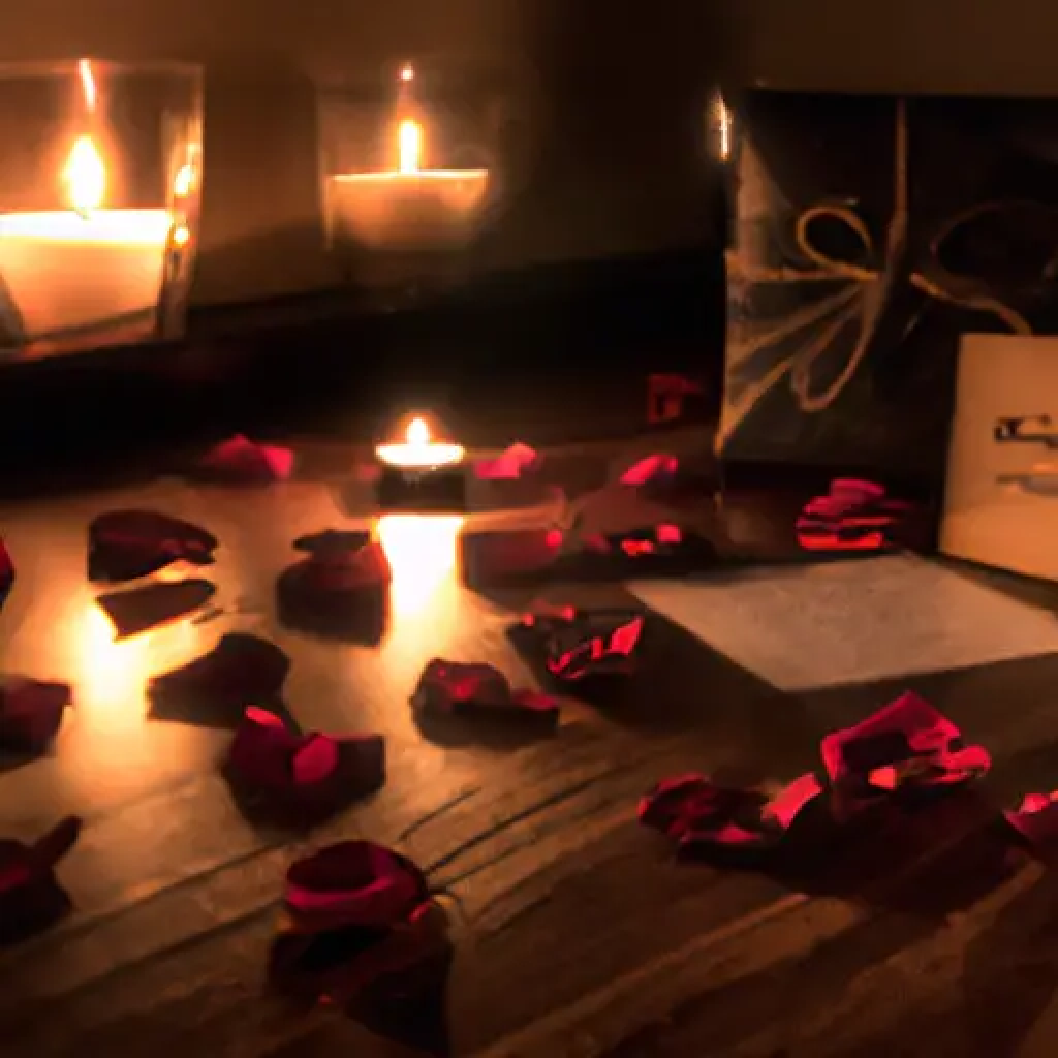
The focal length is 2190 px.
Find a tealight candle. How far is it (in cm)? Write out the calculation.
Location: (420, 472)
Endpoints: (375, 449), (463, 490)
Span in the image = sqrt((463 - 375)^2 + (490 - 449)^2) = 97 px
Physical span: about 4.0 cm
Distance = focal length * physical span / span in the image = 2190 * 4.0 / 97 = 90.3 cm
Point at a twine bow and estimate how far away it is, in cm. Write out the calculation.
Location: (852, 294)
Endpoints: (720, 439), (1005, 203)
Span in the image = sqrt((1005 - 720)^2 + (439 - 203)^2) = 370 px
Physical span: about 13.8 cm
Distance = focal length * physical span / span in the image = 2190 * 13.8 / 370 = 81.7 cm
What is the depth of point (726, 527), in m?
0.84
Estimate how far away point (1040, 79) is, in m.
1.10
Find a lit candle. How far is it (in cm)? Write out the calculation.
Location: (408, 199)
Endpoints: (331, 205), (486, 193)
Span in the image = sqrt((486 - 331)^2 + (205 - 193)^2) = 155 px
Physical span: about 7.4 cm
Distance = focal length * physical span / span in the image = 2190 * 7.4 / 155 = 104.6 cm
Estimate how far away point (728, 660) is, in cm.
70.8
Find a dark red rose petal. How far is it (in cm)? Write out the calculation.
Location: (724, 813)
Endpoints: (639, 815), (821, 792)
Span in the image = sqrt((821 - 639)^2 + (815 - 792)^2) = 183 px
Physical span: about 5.1 cm
Distance = focal length * physical span / span in the image = 2190 * 5.1 / 183 = 61.0 cm
